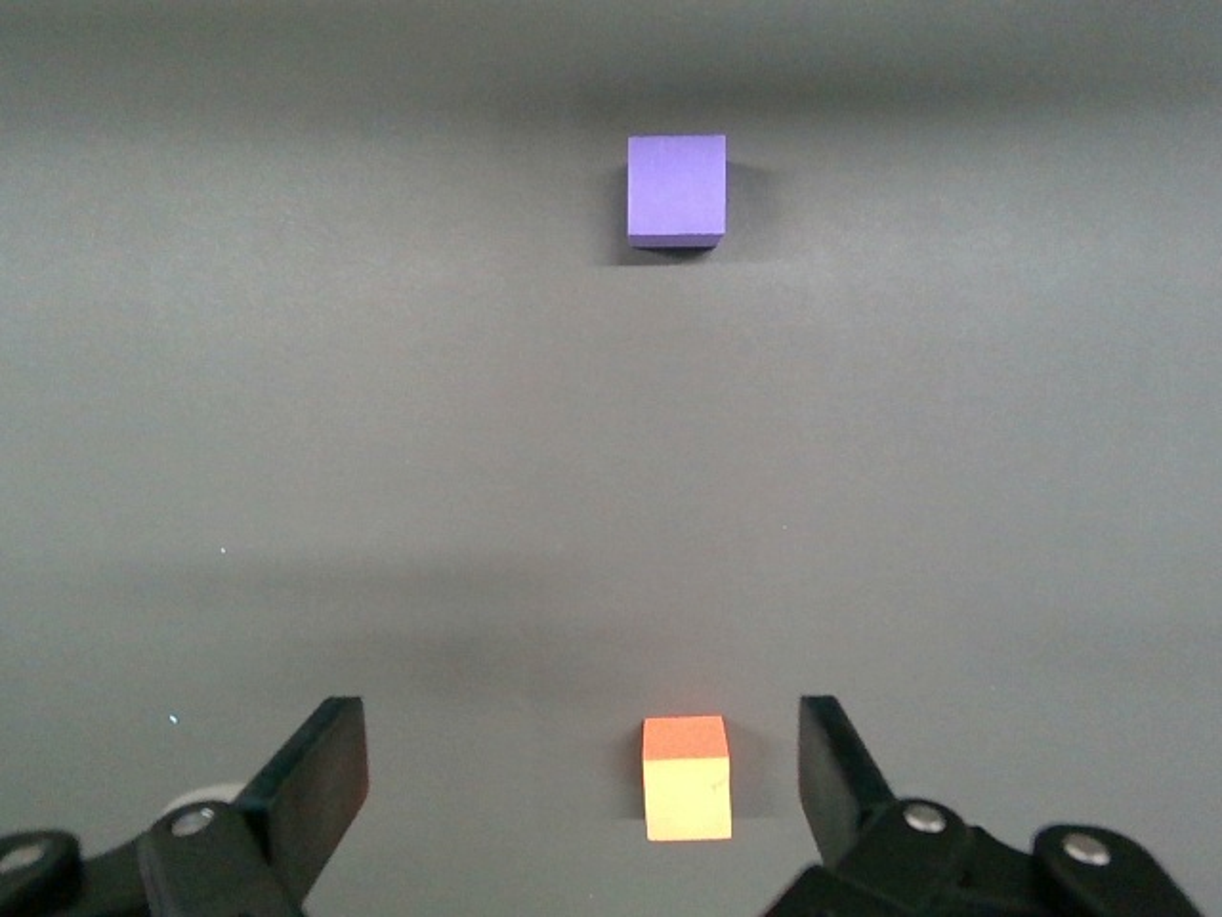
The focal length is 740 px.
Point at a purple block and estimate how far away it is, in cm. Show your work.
Location: (676, 172)
Edge pixels: (677, 136), (677, 247)
Size in pixels = 247 − 136 = 111 px
Real size ≈ 6.7 cm
Depth = focal length × real size / size in pixels = 740 × 6.7 / 111 = 44.7 cm
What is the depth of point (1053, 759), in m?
0.561
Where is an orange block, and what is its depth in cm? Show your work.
Location: (684, 753)
Edge pixels: (683, 716), (688, 838)
Size in pixels = √((688 − 683)² + (838 − 716)²) = 122 px
Real size ≈ 8.4 cm
Depth = focal length × real size / size in pixels = 740 × 8.4 / 122 = 51.0 cm
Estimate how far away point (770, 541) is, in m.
0.547
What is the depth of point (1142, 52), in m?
0.487
